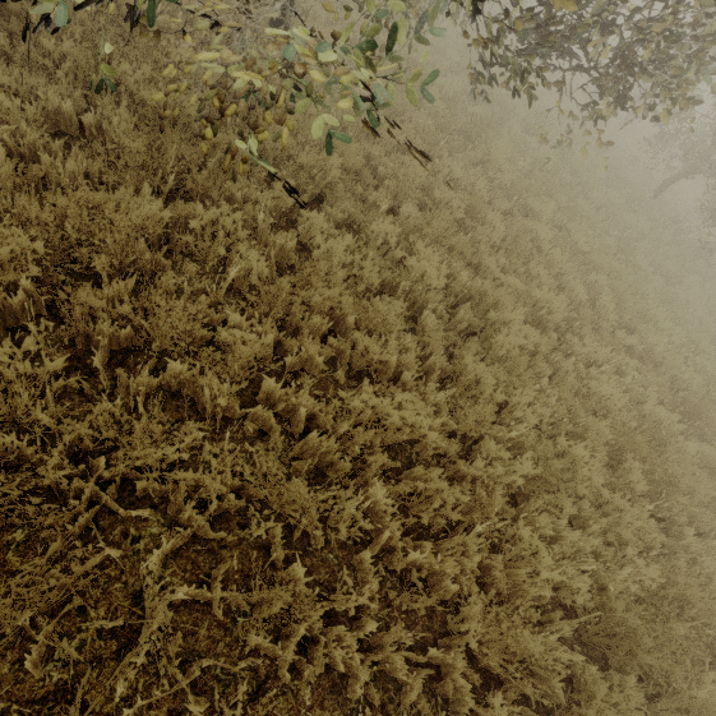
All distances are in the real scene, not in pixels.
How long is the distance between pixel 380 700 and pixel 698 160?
1719cm

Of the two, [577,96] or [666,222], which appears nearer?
[666,222]

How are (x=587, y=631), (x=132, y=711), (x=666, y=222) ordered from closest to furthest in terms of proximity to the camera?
(x=132, y=711) < (x=587, y=631) < (x=666, y=222)

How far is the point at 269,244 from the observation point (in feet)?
15.0

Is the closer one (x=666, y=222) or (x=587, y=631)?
(x=587, y=631)

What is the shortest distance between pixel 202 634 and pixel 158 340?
6.92 feet

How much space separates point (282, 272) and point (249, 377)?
1.67 m

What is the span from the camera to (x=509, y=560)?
4.01 m

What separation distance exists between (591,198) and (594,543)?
1078 centimetres

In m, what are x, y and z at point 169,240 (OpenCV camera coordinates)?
(-1.95, -1.20, 4.19)

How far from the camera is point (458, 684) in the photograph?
2.92 metres

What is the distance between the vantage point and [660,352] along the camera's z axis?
25.3ft

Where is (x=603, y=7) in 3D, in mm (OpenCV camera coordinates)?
(3117, -4476, 5606)

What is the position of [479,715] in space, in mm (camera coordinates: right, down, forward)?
(890, 2644, 2931)

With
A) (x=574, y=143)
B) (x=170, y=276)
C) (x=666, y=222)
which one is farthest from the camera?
(x=574, y=143)

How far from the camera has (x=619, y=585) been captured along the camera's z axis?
4117 mm

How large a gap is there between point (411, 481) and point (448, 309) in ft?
10.0

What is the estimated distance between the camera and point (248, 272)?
425 cm

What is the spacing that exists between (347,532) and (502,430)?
7.17 ft

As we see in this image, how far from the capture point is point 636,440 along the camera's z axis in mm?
5235

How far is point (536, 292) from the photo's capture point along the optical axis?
6.54m

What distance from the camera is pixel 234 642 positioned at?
2544 millimetres

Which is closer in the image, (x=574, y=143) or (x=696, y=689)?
(x=696, y=689)
